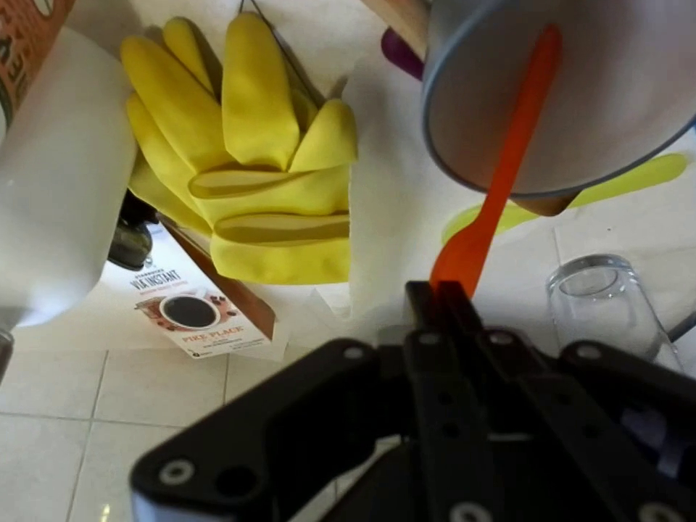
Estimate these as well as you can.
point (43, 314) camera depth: 8.4 in
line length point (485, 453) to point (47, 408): 17.8 in
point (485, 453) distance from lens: 3.2 in
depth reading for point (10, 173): 7.7 in
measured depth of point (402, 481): 3.3 in
